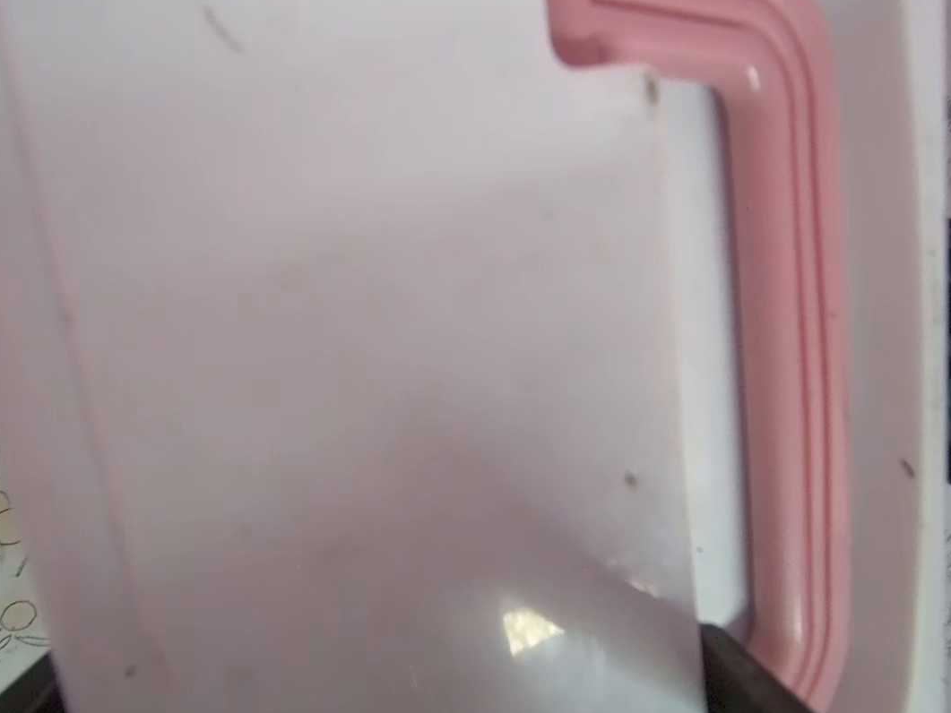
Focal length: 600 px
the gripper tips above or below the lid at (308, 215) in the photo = below
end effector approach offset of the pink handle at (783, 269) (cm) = 1.9
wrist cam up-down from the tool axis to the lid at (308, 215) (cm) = up by 6.9
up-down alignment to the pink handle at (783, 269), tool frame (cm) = up by 5.3
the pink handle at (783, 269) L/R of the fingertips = right
